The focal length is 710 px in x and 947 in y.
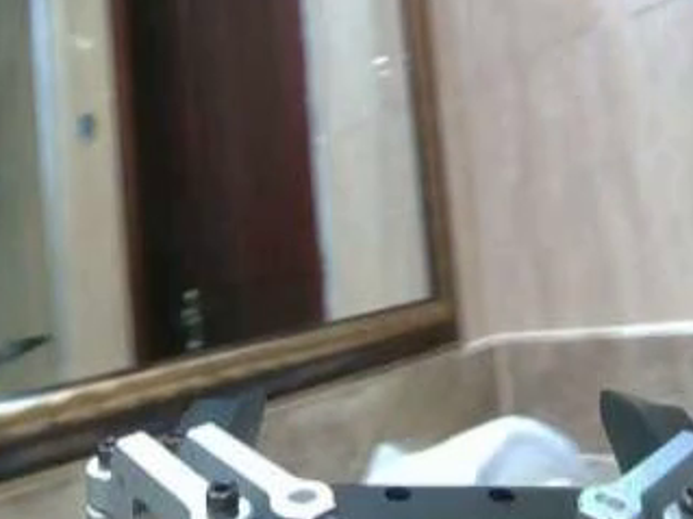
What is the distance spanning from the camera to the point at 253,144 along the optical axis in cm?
154.8

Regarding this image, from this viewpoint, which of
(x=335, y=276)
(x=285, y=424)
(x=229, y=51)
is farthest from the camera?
(x=229, y=51)

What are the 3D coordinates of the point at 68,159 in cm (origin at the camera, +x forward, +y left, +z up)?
(213.0, 81.8, 22.6)

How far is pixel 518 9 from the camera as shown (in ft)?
3.119

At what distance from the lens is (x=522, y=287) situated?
3.187 feet

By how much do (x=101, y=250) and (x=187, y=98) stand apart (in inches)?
17.56

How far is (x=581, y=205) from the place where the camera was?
89.7 cm

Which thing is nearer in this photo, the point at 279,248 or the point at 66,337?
the point at 279,248

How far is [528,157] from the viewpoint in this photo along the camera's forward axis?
952mm

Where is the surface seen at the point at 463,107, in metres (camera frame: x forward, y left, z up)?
(1.018, -0.170, 0.168)

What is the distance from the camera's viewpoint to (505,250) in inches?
38.94

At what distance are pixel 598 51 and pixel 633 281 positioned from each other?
0.726ft

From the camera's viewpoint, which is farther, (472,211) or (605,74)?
(472,211)

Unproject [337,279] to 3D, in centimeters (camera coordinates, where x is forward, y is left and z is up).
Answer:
(124.2, 1.5, -2.3)

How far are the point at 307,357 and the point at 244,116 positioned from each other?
90.1cm

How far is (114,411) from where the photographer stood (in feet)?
2.086

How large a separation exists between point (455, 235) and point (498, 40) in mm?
218

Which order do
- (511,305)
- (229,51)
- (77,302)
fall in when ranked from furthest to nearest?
(77,302)
(229,51)
(511,305)

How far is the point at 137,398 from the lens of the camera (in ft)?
2.136

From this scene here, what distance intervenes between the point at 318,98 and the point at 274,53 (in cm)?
22.9

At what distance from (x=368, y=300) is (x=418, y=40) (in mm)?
383

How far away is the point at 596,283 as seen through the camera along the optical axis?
887 mm

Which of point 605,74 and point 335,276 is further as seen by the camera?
point 335,276
